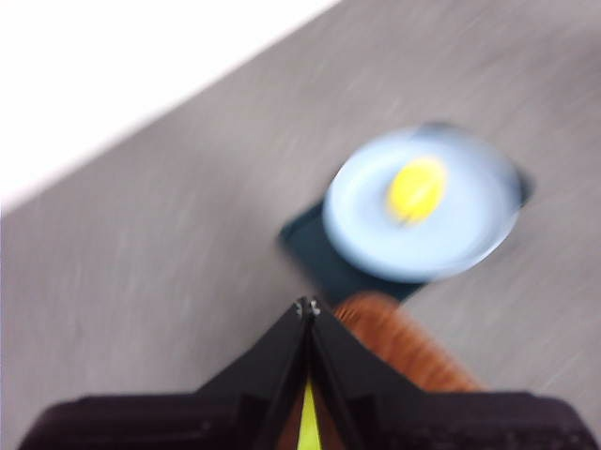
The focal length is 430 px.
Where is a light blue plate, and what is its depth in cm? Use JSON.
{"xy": [474, 216], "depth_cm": 48.3}
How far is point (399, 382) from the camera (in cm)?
8.3
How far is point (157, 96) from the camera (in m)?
0.684
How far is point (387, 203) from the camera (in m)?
0.518
